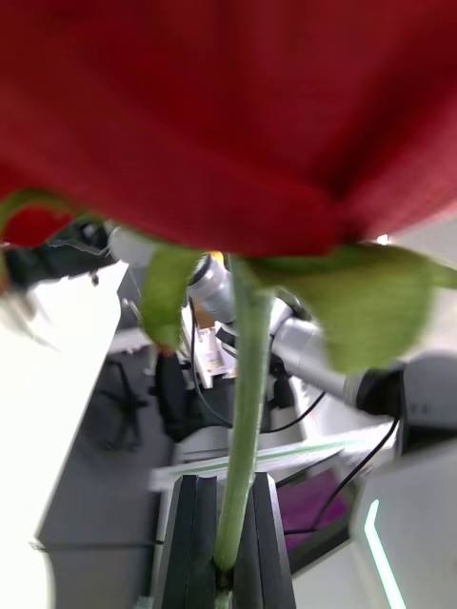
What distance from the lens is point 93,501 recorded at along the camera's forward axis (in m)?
2.071

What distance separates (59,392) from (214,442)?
318.8cm

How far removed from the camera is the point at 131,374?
3.008m

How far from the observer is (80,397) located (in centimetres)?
75.3

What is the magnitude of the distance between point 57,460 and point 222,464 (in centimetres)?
248.4

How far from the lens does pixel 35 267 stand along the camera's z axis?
462 millimetres

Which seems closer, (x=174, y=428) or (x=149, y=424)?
(x=174, y=428)

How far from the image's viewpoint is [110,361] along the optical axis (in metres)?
2.642

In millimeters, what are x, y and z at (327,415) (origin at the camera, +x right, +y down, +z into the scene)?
(963, 1050, 3532)

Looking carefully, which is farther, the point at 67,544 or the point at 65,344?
the point at 67,544

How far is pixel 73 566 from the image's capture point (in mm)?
1789

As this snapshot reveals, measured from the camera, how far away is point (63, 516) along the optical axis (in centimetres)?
179.4

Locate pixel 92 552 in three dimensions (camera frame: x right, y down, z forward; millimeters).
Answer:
(-708, 1317, 1961)

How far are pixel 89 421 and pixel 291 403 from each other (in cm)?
123.9

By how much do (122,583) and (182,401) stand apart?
42.82 inches

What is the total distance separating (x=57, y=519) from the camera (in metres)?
1.751

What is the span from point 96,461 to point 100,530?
1.194 feet

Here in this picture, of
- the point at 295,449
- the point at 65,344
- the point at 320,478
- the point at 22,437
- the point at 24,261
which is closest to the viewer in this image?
the point at 24,261

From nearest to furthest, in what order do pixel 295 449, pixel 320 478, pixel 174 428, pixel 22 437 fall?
pixel 22 437 → pixel 320 478 → pixel 174 428 → pixel 295 449

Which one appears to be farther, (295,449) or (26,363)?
(295,449)

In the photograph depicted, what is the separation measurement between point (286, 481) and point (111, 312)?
115.9 cm

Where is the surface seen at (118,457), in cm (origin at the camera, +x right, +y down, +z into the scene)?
(-71.1, 100.8, 245.4)

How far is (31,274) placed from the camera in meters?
0.465
